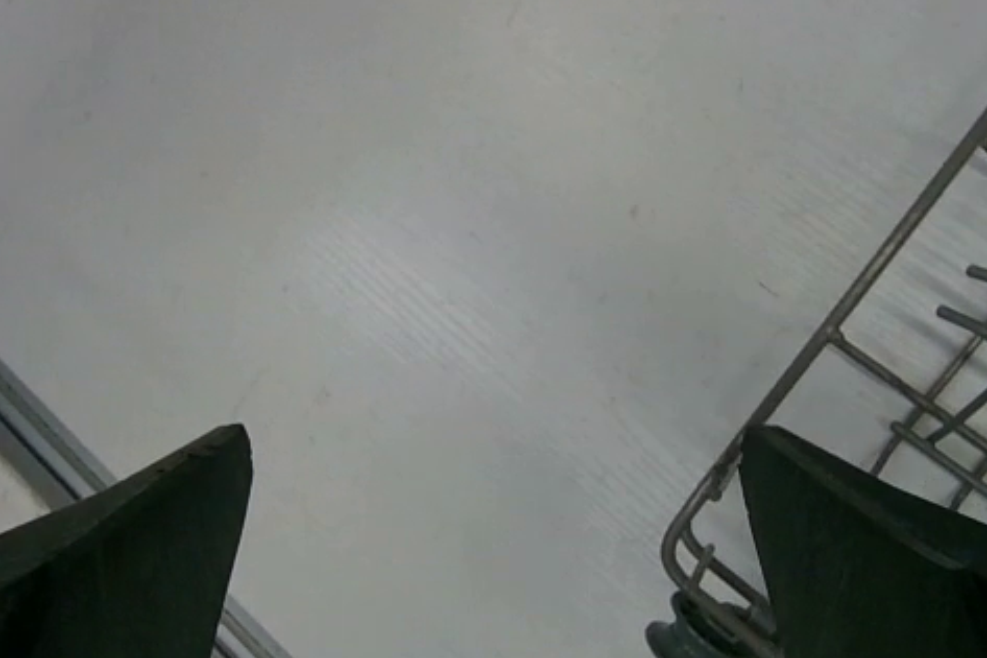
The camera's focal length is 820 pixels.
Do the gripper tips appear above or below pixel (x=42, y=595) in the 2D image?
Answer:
Above.
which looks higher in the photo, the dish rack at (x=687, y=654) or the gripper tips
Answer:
The gripper tips.
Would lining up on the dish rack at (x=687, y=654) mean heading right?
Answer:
Yes.
